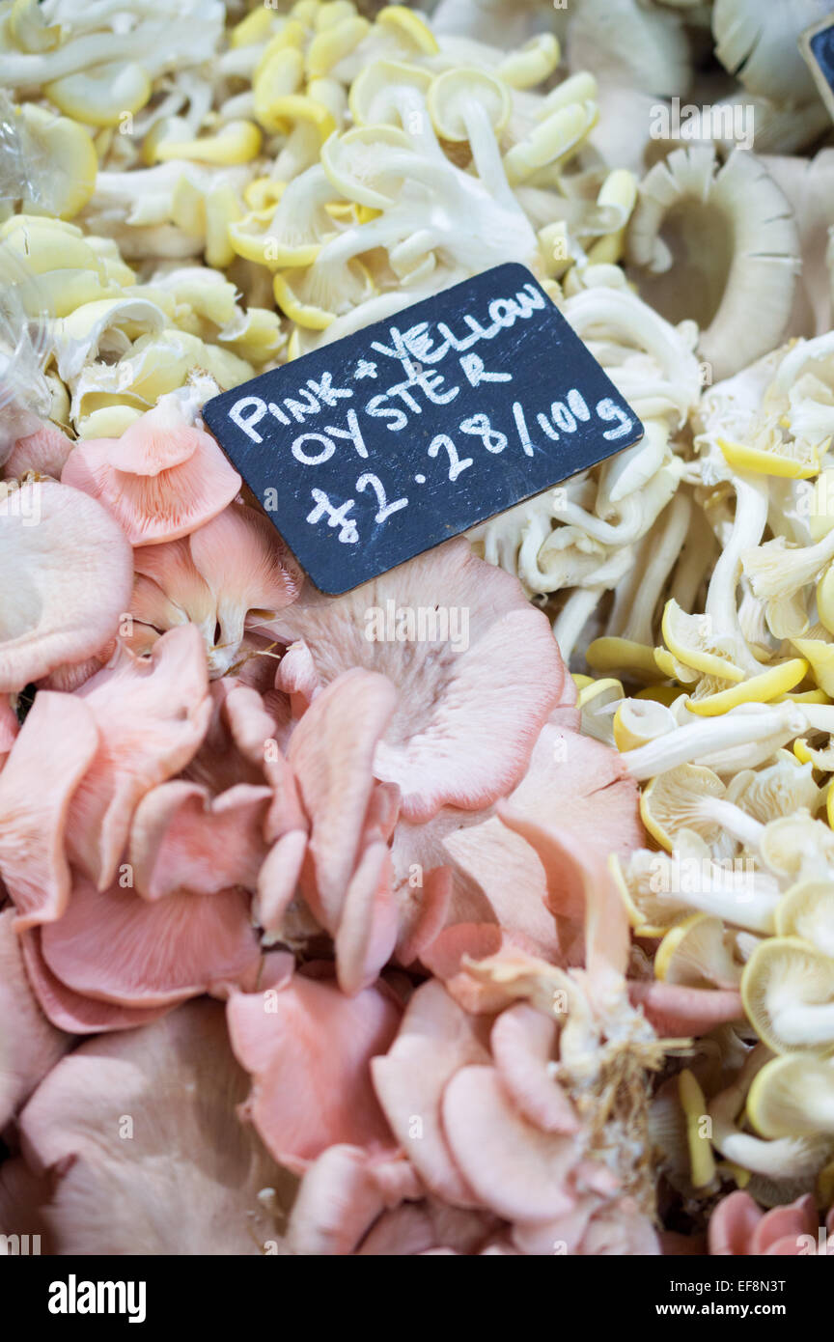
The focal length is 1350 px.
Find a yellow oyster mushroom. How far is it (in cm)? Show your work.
Pixel: (693, 808)
Opposite edges: (643, 792), (761, 829)
Size in the image = sqrt((761 - 643)**2 + (829 - 792)**2) = 124 px
Physical size ~ 2.9 cm
Distance = focal length * physical size / size in the image = 1350 * 2.9 / 124 = 31.6 cm
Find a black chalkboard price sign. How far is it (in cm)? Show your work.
Pixel: (420, 424)
Opposite edges: (251, 489), (597, 364)
Size in the image = sqrt((597 - 251)**2 + (489 - 364)**2) = 368 px
Physical size ~ 9.3 cm
Distance = focal length * physical size / size in the image = 1350 * 9.3 / 368 = 34.1 cm
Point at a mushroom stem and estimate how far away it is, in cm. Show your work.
Pixel: (733, 564)
Opposite edges: (736, 659), (748, 475)
Size in the image = sqrt((748 - 736)**2 + (659 - 475)**2) = 184 px
Physical size ~ 4.9 cm
Distance = focal length * physical size / size in the image = 1350 * 4.9 / 184 = 36.0 cm
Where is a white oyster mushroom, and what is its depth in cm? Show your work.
Pixel: (716, 251)
Opposite edges: (681, 149), (751, 361)
Size in the image = sqrt((751 - 681)**2 + (361 - 149)**2) = 223 px
Physical size ~ 6.9 cm
Distance = focal length * physical size / size in the image = 1350 * 6.9 / 223 = 41.8 cm
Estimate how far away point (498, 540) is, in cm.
36.8
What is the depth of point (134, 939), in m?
0.272
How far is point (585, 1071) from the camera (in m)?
0.254
